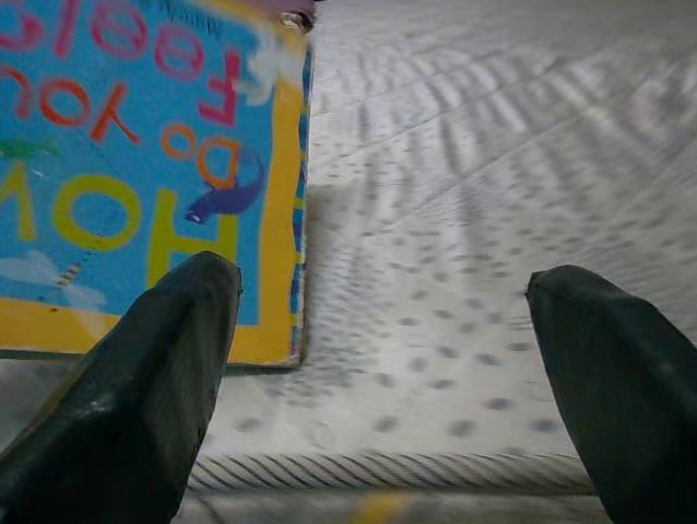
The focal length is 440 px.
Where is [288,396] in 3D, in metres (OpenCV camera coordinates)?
(-0.022, 0.050, 0.166)

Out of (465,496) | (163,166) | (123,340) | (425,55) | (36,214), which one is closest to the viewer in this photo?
(123,340)

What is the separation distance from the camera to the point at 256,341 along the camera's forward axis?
17.8cm

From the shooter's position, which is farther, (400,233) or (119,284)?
(400,233)

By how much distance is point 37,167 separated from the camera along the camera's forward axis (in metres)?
0.16

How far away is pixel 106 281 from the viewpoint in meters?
0.16

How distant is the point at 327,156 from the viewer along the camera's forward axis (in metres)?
0.35

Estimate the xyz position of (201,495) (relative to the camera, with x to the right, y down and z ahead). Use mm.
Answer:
(-46, 72, 139)

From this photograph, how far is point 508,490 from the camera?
0.450ft

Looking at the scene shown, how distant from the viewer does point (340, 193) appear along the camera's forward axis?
0.979 ft

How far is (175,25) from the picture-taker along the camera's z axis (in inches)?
8.07

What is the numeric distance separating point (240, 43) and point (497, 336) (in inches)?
7.34

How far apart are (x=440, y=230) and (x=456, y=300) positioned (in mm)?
60

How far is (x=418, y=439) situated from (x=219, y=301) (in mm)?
98

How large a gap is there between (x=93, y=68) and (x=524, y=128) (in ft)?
1.05

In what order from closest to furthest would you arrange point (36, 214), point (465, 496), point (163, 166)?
point (465, 496) → point (36, 214) → point (163, 166)

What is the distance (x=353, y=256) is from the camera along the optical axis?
0.786 ft

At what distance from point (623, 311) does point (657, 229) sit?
0.21 m

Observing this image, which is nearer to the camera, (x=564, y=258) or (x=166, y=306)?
(x=166, y=306)

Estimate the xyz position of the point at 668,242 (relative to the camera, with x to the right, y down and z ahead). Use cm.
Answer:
(16.9, -1.0, 23.4)

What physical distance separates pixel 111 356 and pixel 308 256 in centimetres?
18.3

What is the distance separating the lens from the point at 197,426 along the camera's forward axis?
0.259ft

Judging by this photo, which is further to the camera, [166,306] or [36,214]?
[36,214]
